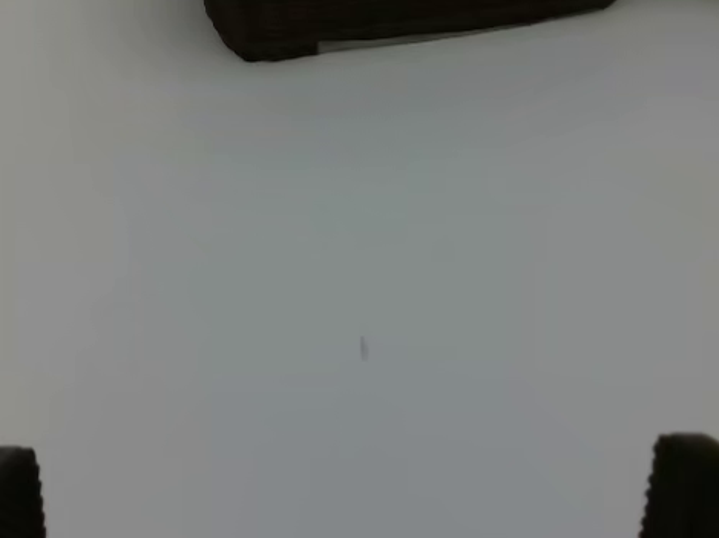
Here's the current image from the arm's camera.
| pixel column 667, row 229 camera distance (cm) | 45.4 |
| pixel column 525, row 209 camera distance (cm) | 46.1 |
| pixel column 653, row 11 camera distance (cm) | 54.5 |
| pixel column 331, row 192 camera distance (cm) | 46.6 |
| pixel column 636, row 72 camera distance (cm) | 51.5 |
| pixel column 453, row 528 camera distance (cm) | 36.8 |
